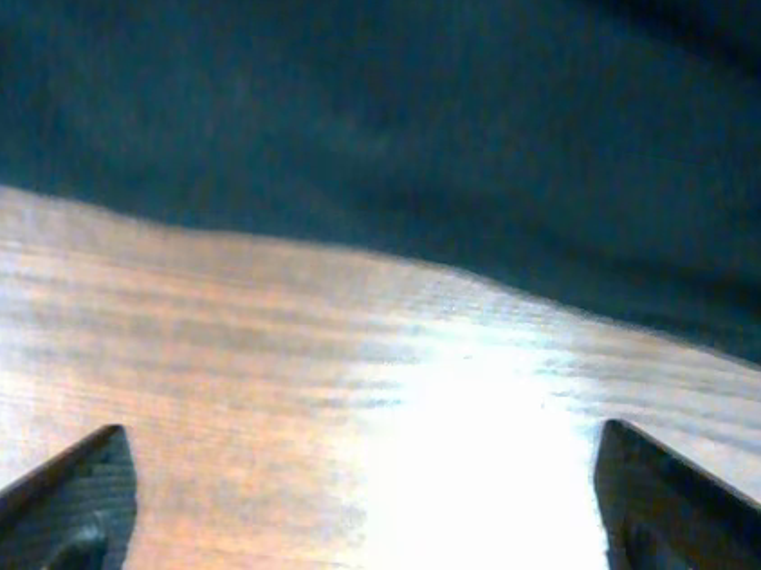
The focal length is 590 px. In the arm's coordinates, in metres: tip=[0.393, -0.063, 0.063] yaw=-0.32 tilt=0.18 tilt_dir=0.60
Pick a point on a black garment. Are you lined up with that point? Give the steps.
Black garment: at (606, 112)
Spot straight below the gripper: (336, 289)
Error right in the picture ≈ 0.069 m
Error up in the picture ≈ 0.048 m
Picture right, in the arm's axes = (cos(yaw), sin(yaw)) = (cos(-0.32), sin(-0.32)) = (0.949, -0.315)
Picture up, in the arm's axes = (-sin(yaw), cos(yaw)) = (0.315, 0.949)
Move = error right · picture right + error up · picture up = 0.069 · (0.949, -0.315) + 0.048 · (0.315, 0.949) = (0.081, 0.024) m
Goal = tip + move = (0.393, -0.063) + (0.081, 0.024) = (0.474, -0.039) m
Distance to move = √(0.081² + 0.024²) = 0.084 m
Lined up (within 0.02 m)? 0.084 ≥ 0.02, so no
